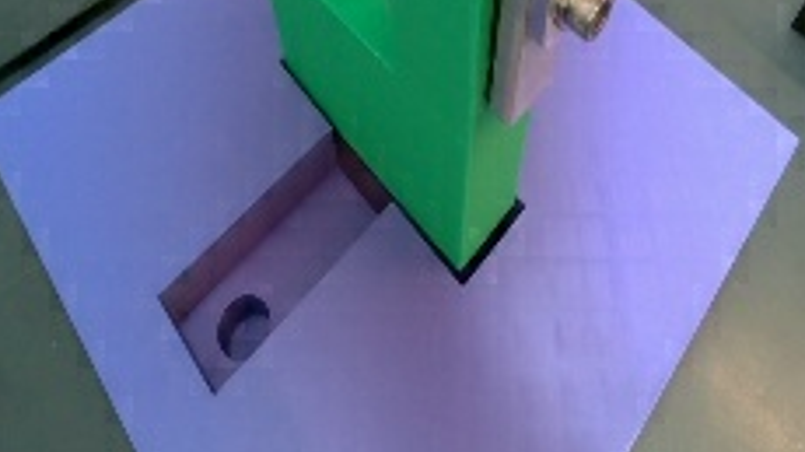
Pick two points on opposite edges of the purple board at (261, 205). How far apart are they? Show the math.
Actual span ~ 24.3 cm
Edges: (33, 80), (646, 418)
Apparent span = sqrt((646 - 33)**2 + (418 - 80)**2) = 700 px
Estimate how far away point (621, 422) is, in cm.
16.8
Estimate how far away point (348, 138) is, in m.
0.209
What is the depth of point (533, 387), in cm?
17.2
